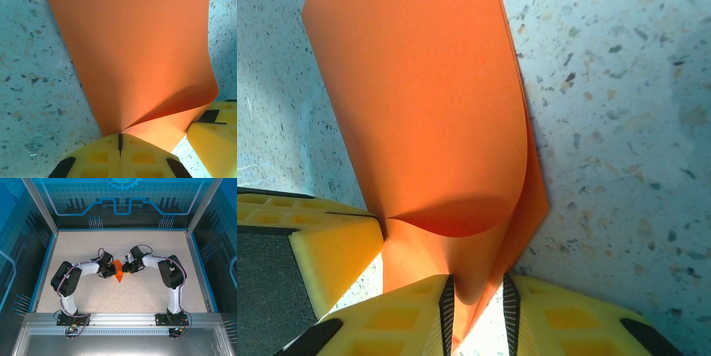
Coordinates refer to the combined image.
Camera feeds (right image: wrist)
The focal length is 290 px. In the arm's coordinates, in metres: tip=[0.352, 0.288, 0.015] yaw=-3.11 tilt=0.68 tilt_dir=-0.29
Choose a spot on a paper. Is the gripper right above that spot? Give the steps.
Paper: at (430, 126)
Going straight down, the gripper lands at: (489, 280)
Gap right in the image: about -0.024 m
Gap up in the image: about 0.051 m
Image right, in the arm's axes = (cos(yaw), sin(yaw)) = (cos(-3.11), sin(-3.11)) = (-1.000, -0.032)
Image up, in the arm's axes = (-sin(yaw), cos(yaw)) = (0.032, -1.000)
Move = gap right * image right + gap up * image up = -0.024 * (-1.000, -0.032) + 0.051 * (0.032, -1.000) = (0.026, -0.050) m
New position = tip + move = (0.352, 0.288) + (0.026, -0.050) = (0.378, 0.238) m
Length of the move = sqrt(0.026^2 + (-0.050)^2) = 0.056 m
Lined up (within 0.02 m)? 0.056 >= 0.02, so no
